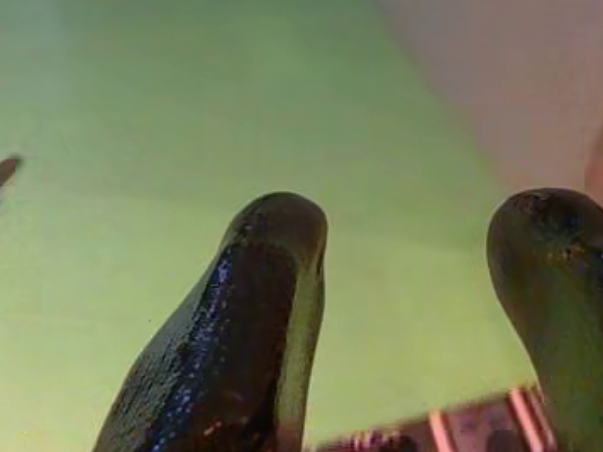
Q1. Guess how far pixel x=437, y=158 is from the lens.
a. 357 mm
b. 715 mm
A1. a

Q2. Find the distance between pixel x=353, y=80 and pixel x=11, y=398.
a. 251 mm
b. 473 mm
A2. a

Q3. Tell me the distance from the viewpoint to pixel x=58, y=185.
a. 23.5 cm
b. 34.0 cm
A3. b

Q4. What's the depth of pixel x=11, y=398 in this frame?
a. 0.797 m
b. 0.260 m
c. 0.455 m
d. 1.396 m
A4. b

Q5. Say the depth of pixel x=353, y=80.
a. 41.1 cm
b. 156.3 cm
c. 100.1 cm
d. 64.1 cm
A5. a

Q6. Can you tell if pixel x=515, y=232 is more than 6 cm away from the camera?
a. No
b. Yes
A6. b

